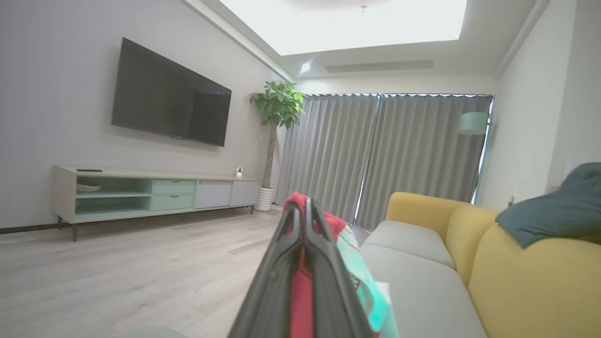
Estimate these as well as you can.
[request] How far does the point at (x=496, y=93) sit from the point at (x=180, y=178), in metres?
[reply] Somewhere around 3.850 metres.
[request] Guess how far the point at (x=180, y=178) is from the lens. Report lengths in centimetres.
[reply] It's 214.2 centimetres away.
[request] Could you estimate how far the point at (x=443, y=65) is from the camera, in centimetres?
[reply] Close to 300.1 centimetres.
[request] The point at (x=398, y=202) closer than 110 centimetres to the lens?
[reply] no
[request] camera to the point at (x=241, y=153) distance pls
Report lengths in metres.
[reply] Its depth is about 3.325 metres.
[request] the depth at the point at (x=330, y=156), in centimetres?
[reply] 390.6 centimetres, roughly.
